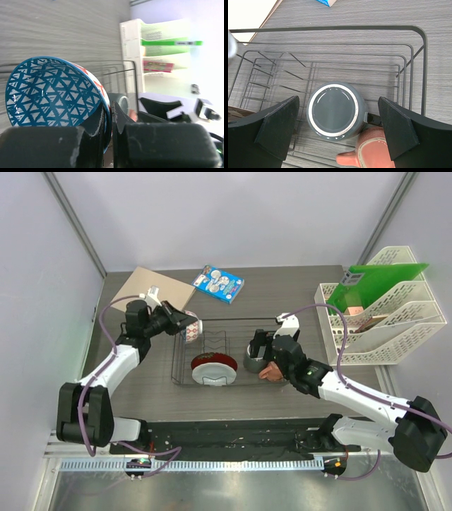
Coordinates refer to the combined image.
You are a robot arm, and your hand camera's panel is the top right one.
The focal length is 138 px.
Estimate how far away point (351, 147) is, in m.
0.271
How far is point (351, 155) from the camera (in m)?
0.181
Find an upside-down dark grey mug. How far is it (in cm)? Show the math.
Location: (334, 112)
Edge pixels: (312, 94), (360, 129)
Size in the image = sqrt((360 - 312)^2 + (129 - 94)^2) = 59 px
True size: about 8.5 cm
Depth = focal length * true size / size in the image = 138 * 8.5 / 59 = 19.9 cm
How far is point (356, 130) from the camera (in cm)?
17.9
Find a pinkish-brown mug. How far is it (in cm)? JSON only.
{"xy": [377, 150], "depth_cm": 15.8}
